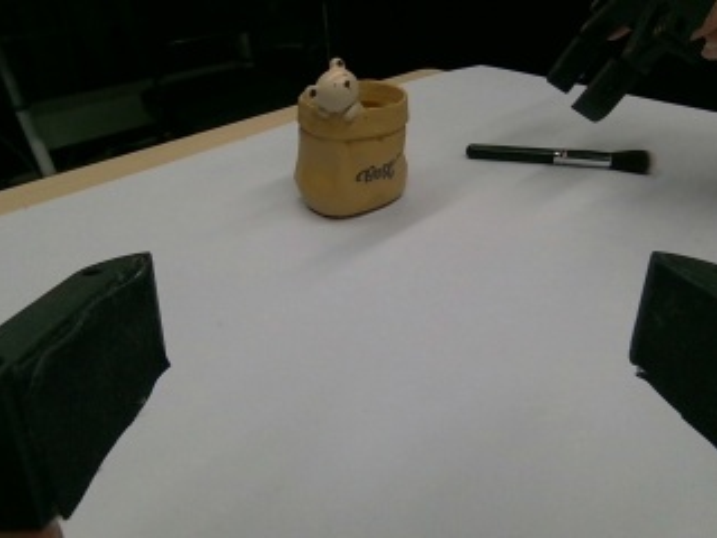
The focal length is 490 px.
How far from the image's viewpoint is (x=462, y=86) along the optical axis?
2.025 feet

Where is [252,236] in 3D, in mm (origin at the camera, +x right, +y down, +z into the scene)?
(-75, -23, 342)

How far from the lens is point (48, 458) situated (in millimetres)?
63

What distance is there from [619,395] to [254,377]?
6.78 inches

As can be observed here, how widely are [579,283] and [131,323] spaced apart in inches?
10.59

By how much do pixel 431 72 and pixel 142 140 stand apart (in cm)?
127.7

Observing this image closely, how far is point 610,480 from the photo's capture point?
0.189 meters

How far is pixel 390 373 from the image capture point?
0.238 m

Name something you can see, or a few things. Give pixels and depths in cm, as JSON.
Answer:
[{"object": "cup", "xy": [352, 153], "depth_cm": 32.8}, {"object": "brush", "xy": [559, 158], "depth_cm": 41.6}]

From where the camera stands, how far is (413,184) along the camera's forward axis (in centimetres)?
39.9

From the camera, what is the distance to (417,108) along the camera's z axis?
1.811 ft

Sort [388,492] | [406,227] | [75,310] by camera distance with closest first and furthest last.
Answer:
[75,310], [388,492], [406,227]

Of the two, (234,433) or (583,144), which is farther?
(583,144)

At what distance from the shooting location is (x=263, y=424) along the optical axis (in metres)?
0.215

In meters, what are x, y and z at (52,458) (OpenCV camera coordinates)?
(-0.040, 0.025, 0.064)

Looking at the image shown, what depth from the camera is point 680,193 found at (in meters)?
0.376

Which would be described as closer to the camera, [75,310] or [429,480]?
[75,310]

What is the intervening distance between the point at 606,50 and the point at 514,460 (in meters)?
0.391
